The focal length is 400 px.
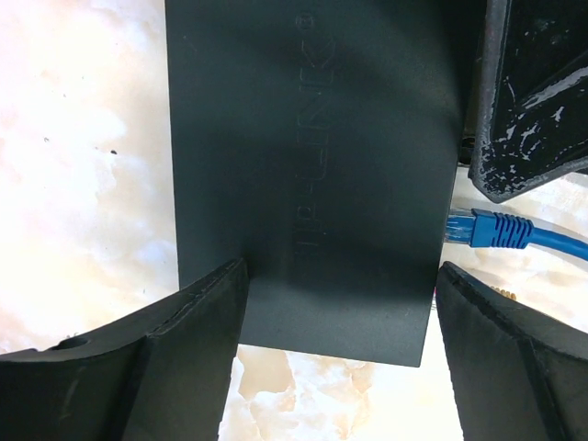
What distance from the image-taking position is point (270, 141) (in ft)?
0.447

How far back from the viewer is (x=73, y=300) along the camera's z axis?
0.210 m

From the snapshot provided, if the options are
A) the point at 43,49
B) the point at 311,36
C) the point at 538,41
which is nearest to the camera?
the point at 538,41

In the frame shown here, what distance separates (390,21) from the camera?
0.117m

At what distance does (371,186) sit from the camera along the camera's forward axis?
13.4 centimetres

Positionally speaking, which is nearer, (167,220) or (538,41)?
(538,41)

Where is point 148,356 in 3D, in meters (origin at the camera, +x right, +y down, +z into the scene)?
(-0.027, 0.025, 0.077)

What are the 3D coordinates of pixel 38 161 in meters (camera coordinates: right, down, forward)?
(-0.112, -0.026, 0.188)

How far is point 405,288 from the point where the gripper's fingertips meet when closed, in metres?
0.026

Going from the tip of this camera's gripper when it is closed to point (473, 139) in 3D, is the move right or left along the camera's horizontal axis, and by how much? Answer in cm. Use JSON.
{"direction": "right", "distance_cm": 4.5}

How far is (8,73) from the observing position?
17.7 cm

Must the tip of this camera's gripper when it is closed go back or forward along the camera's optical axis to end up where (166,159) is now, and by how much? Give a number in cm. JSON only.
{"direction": "forward", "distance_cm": 2.7}

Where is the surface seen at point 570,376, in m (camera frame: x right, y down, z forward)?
(0.043, 0.025, 0.057)

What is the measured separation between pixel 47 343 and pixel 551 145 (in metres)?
0.248

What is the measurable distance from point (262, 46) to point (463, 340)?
4.29 inches

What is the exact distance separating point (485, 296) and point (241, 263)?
8.3cm

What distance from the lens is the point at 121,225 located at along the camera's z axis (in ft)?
0.623

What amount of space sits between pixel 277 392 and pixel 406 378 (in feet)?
0.218

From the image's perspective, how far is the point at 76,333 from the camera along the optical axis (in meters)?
0.217

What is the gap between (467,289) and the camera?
4.27 inches

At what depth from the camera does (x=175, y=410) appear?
8.9cm

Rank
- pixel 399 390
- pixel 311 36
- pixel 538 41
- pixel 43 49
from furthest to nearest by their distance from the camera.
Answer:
pixel 399 390
pixel 43 49
pixel 311 36
pixel 538 41

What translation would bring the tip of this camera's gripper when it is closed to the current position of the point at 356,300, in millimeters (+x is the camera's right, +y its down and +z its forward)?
(7, 11, 1)

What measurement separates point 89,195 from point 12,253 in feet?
0.184

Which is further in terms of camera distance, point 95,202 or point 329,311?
point 95,202

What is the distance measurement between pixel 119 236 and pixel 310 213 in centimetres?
10.0

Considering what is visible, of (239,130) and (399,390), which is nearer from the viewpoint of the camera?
(239,130)
